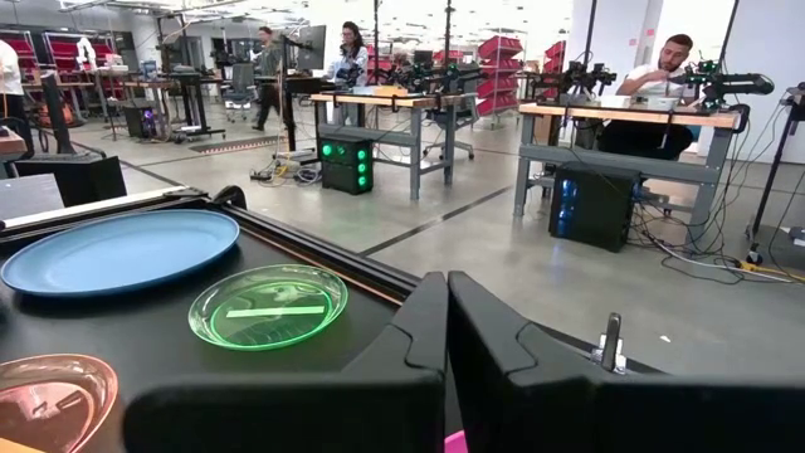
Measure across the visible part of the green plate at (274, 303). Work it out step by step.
True size: about 15.3 cm
Edges: (189, 322), (346, 294)
Size in pixels = sqrt((346 - 189)^2 + (322 - 294)^2) = 159 px
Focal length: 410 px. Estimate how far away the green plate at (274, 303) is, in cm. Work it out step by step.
Depth = focal length * true size / size in pixels = 410 * 15.3 / 159 = 39.5 cm
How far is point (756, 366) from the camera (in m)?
1.644
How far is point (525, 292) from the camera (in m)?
2.139
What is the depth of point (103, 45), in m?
4.717
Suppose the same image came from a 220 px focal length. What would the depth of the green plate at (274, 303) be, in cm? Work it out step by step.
Depth = focal length * true size / size in pixels = 220 * 15.3 / 159 = 21.2 cm
